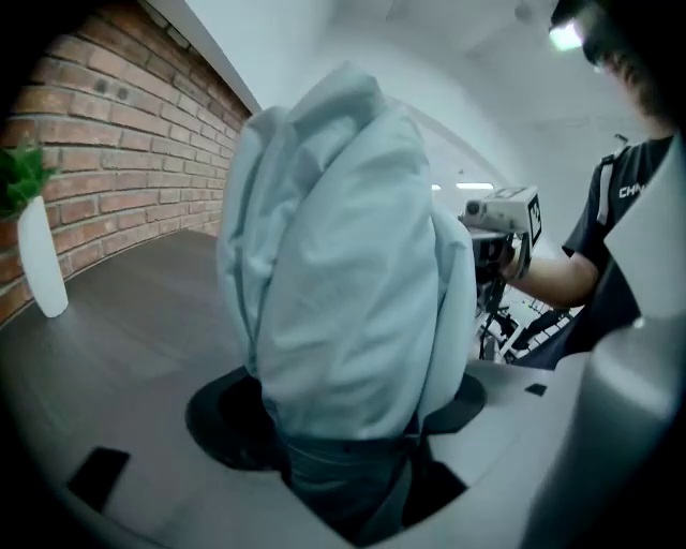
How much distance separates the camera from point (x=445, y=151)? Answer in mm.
2475 millimeters
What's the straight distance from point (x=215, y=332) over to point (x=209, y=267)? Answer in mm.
254 millimeters
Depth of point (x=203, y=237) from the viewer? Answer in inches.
21.3 inches
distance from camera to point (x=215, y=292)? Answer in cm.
31.5 centimeters
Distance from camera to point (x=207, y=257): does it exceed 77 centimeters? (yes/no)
No
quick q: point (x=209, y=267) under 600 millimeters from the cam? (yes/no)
Yes
